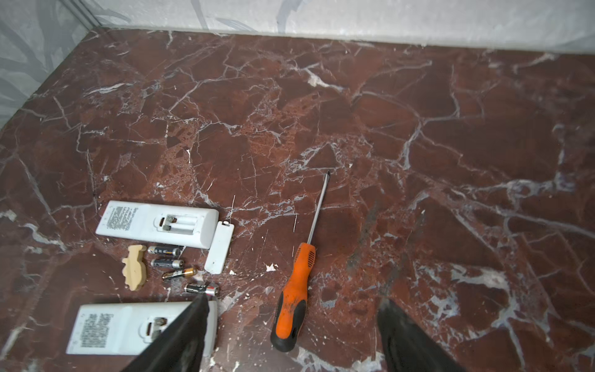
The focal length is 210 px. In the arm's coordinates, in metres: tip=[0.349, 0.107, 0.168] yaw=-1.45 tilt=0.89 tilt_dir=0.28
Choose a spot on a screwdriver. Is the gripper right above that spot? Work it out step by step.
Screwdriver: at (290, 314)
Spot straight below the gripper: (315, 292)
Error right in the picture ~ -0.024 m
Error up in the picture ~ -0.017 m
Picture right, in the arm's axes = (cos(yaw), sin(yaw)) = (cos(-1.45), sin(-1.45)) = (0.121, -0.993)
Picture up, in the arm's axes = (-sin(yaw), cos(yaw)) = (0.993, 0.121)
Move = error right * picture right + error up * picture up = -0.024 * (0.121, -0.993) + (-0.017) * (0.993, 0.121) = (-0.020, 0.022) m
Target = tip + move = (0.349, 0.107) + (-0.020, 0.022) = (0.329, 0.129) m
Distance to move = sqrt((-0.020)**2 + 0.022**2) = 0.030 m
Lined up (within 0.02 m)? 0.030 >= 0.02, so no
